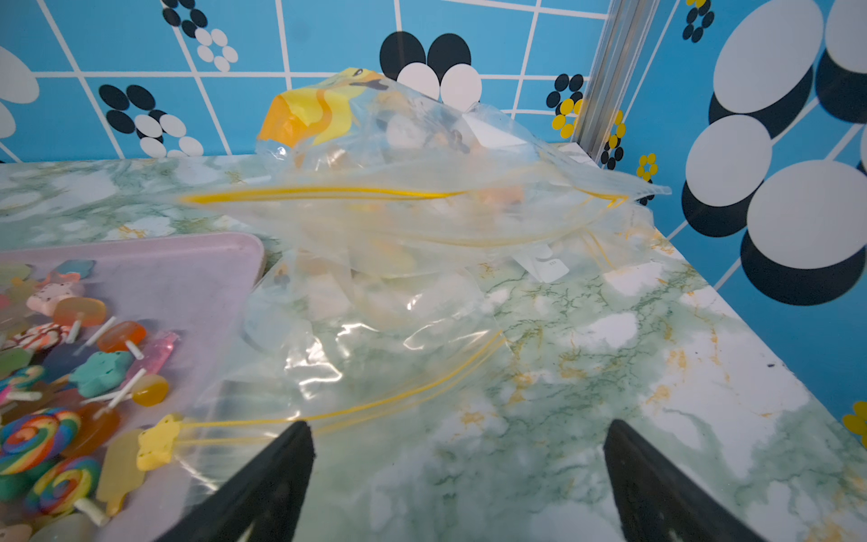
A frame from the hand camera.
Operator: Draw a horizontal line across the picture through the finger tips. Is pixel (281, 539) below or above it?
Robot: Pixel (281, 539) appears below the finger tips in the picture.
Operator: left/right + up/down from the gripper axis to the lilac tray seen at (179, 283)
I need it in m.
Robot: Move the gripper 0.202 metres left and 0.023 metres down.
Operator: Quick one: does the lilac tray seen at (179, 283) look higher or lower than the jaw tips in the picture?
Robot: In the picture, the lilac tray seen at (179, 283) appears higher than the jaw tips.
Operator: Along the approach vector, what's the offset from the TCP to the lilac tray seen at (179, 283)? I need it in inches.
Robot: 5.1 inches in the pointing direction.
